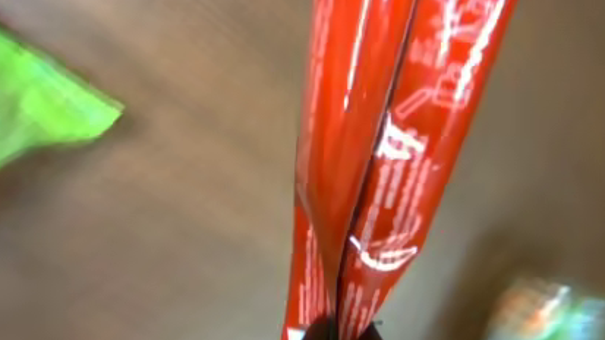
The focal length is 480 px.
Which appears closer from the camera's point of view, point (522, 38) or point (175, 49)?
point (175, 49)

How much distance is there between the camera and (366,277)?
0.08m

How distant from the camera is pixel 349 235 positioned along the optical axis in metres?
0.08

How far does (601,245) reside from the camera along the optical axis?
0.39 m

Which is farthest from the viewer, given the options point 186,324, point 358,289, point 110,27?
point 186,324

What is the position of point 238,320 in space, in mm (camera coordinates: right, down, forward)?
(-43, 101, 326)

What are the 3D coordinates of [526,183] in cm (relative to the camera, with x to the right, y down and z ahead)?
(17.4, 1.1, 35.4)

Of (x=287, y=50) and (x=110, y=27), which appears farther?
(x=287, y=50)

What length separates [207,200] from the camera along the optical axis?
304 millimetres

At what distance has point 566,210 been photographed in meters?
0.37

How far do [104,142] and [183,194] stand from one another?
0.05m

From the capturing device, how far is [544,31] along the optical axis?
33.0 cm

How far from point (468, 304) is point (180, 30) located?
11.29 inches

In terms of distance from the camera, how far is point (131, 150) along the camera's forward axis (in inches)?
11.36

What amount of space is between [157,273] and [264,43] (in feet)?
0.52

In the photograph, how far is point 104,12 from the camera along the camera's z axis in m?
0.27

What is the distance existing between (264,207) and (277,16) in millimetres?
120
